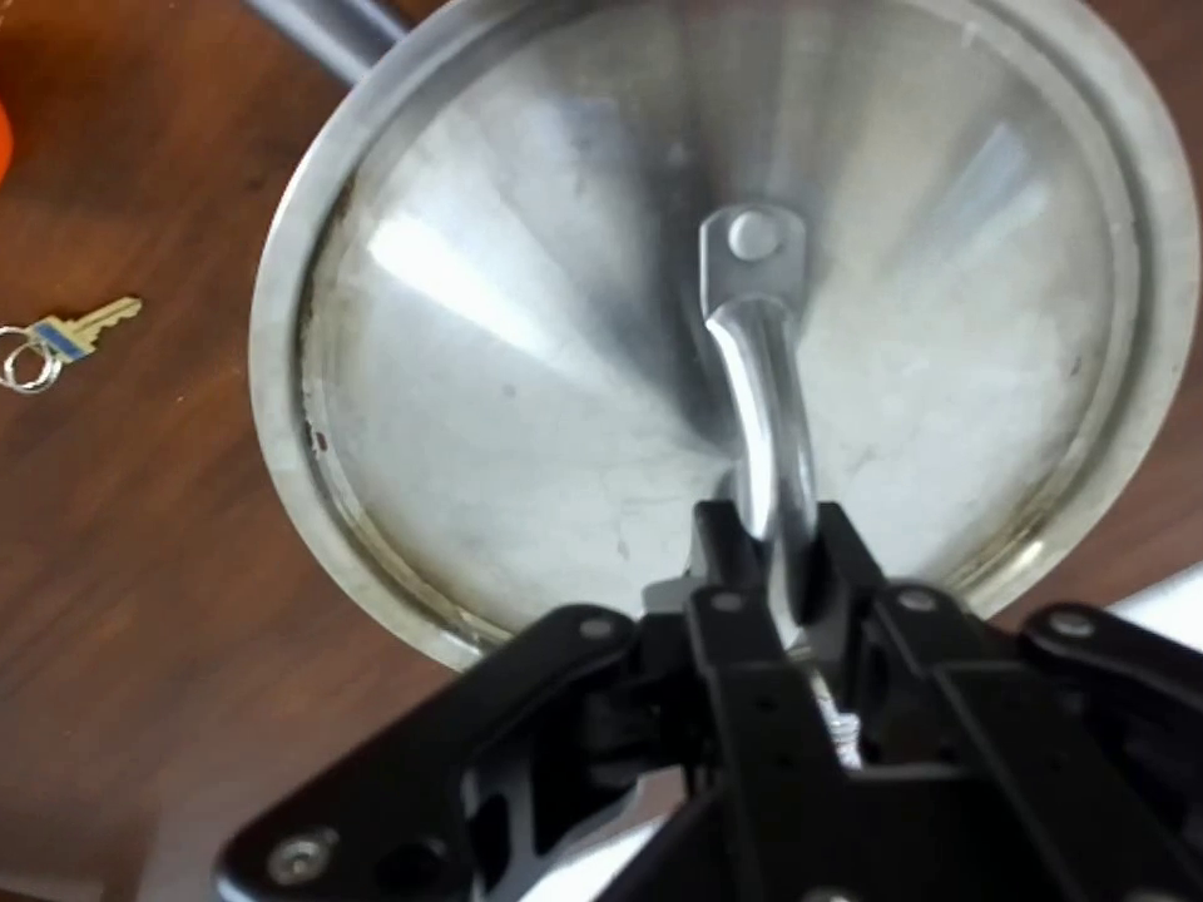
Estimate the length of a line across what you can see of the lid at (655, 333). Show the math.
Real size ≈ 18.5 cm
Edge pixels: (252, 333), (1189, 333)
Apparent size = 1189 − 252 = 937 px
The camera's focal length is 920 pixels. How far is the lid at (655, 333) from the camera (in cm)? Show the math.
Depth = focal length × real size / apparent size = 920 × 18.5 / 937 = 18.2 cm
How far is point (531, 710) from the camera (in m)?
0.10
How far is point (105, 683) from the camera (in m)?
0.53
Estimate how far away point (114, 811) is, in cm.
63.1
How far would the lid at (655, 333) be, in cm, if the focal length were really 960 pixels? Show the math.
Depth = focal length × real size / apparent size = 960 × 18.5 / 937 = 19.0 cm
